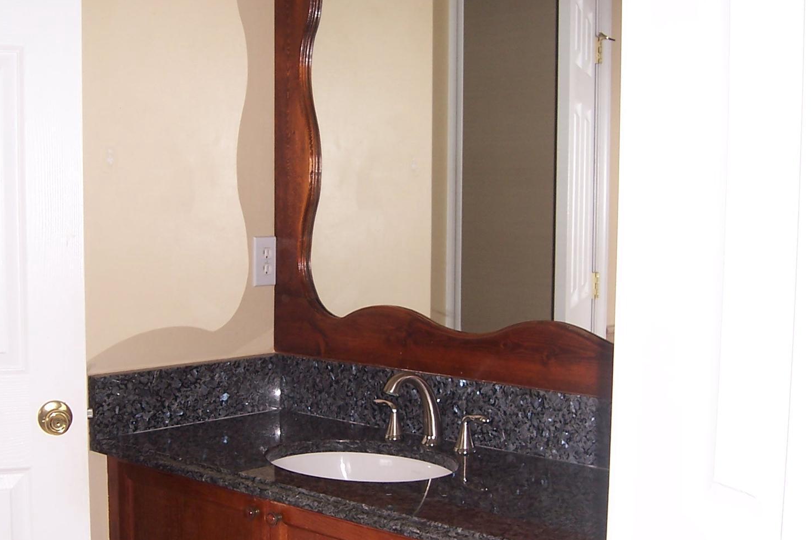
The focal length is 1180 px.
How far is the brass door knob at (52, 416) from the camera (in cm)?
218.2
